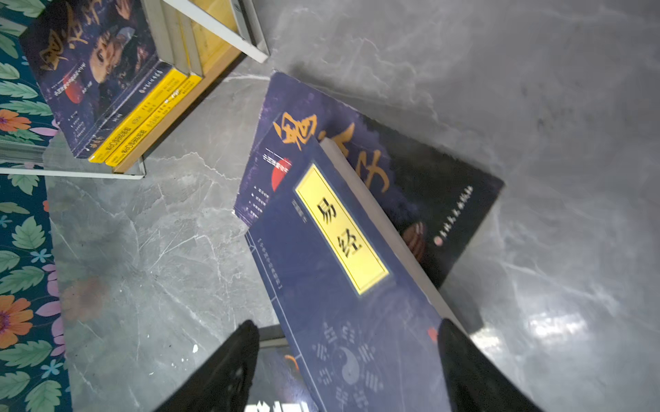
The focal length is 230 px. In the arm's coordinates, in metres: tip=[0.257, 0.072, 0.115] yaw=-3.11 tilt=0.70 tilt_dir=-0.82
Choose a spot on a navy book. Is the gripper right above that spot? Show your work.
Navy book: at (361, 306)
Where the gripper would land: (390, 285)
Offset right in the image ~ -0.023 m
Offset up in the image ~ -0.019 m
Image right, in the arm's axes = (cos(yaw), sin(yaw)) = (cos(-3.11), sin(-3.11)) = (-1.000, -0.032)
Image up, in the arm's axes = (-sin(yaw), cos(yaw)) = (0.032, -1.000)
Move = offset right * image right + offset up * image up = -0.023 * (-1.000, -0.032) + (-0.019) * (0.032, -1.000) = (0.022, 0.020) m
Target = tip + move = (0.257, 0.072) + (0.022, 0.020) = (0.279, 0.092) m
Distance to move = sqrt(0.022**2 + 0.020**2) = 0.030 m
Lined up (within 0.02 m)? 0.030 >= 0.02, so no
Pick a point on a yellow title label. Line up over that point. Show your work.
Yellow title label: at (365, 269)
Where the gripper would land: (390, 285)
Offset right in the image ~ -0.018 m
Offset up in the image ~ 0.007 m
Image right, in the arm's axes = (cos(yaw), sin(yaw)) = (cos(-3.11), sin(-3.11)) = (-1.000, -0.032)
Image up, in the arm's axes = (-sin(yaw), cos(yaw)) = (0.032, -1.000)
Move = offset right * image right + offset up * image up = -0.018 * (-1.000, -0.032) + 0.007 * (0.032, -1.000) = (0.018, -0.006) m
Target = tip + move = (0.257, 0.072) + (0.018, -0.006) = (0.275, 0.066) m
Distance to move = sqrt(0.018**2 + (-0.006)**2) = 0.019 m
Lined up before the move (within 0.02 m)? 0.019 < 0.02, so yes
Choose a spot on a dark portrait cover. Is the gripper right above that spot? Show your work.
Dark portrait cover: at (88, 46)
Where the gripper would land: (390, 285)
Offset right in the image ~ -0.322 m
Offset up in the image ~ 0.215 m
Image right, in the arm's axes = (cos(yaw), sin(yaw)) = (cos(-3.11), sin(-3.11)) = (-1.000, -0.032)
Image up, in the arm's axes = (-sin(yaw), cos(yaw)) = (0.032, -1.000)
Move = offset right * image right + offset up * image up = -0.322 * (-1.000, -0.032) + 0.215 * (0.032, -1.000) = (0.329, -0.205) m
Target = tip + move = (0.257, 0.072) + (0.329, -0.205) = (0.586, -0.133) m
Distance to move = sqrt(0.329**2 + (-0.205)**2) = 0.388 m
Lined up (within 0.02 m)? 0.388 >= 0.02, so no
